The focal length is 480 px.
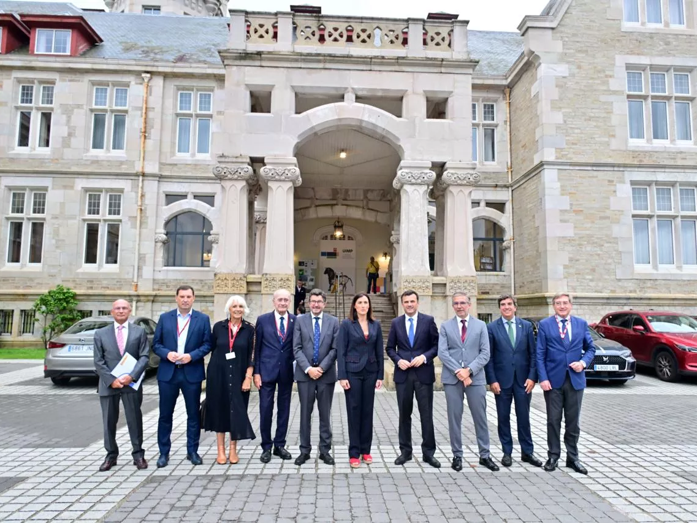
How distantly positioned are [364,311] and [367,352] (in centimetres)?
47

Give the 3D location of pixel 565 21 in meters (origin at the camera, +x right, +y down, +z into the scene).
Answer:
(7.70, -8.50, 16.74)

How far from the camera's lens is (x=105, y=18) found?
24.4m

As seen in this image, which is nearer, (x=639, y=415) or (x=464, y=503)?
(x=464, y=503)

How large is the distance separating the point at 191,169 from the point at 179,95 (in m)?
3.19

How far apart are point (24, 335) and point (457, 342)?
1818 cm

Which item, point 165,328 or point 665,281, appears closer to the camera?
point 165,328

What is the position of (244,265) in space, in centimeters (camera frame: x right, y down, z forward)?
(-227, 8, 1048)

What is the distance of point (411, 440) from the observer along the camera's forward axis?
18.6ft

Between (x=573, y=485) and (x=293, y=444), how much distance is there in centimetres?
323

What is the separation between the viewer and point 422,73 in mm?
11111

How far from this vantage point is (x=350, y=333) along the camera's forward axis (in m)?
5.49

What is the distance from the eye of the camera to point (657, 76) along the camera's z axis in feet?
55.7

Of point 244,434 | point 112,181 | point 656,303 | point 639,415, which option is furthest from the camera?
point 112,181

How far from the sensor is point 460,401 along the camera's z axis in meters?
5.34

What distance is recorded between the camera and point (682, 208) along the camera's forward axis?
54.0 feet

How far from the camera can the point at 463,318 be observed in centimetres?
551

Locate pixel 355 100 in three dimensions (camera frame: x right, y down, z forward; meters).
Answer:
(0.16, -3.82, 11.36)

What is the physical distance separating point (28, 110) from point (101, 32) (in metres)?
6.23

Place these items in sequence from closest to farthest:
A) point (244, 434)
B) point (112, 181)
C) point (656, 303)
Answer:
1. point (244, 434)
2. point (656, 303)
3. point (112, 181)

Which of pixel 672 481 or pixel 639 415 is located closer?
pixel 672 481

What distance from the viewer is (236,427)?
17.1 feet

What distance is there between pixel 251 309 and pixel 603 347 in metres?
7.91
